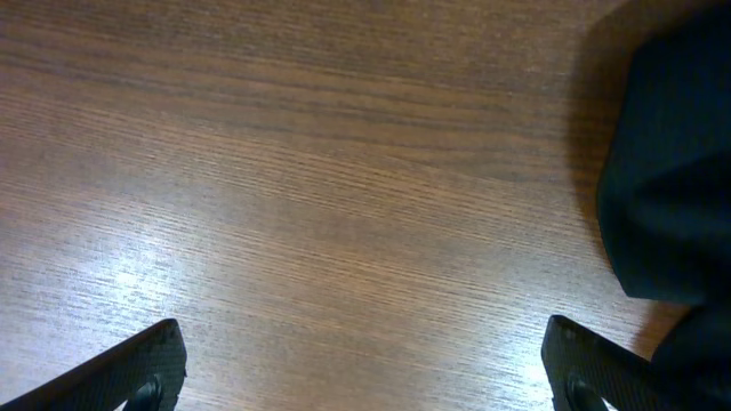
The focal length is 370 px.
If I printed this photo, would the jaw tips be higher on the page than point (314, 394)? yes
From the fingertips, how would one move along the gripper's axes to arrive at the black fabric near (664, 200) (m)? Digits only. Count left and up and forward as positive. [-0.129, 0.005, 0.072]
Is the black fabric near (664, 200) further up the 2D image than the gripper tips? yes
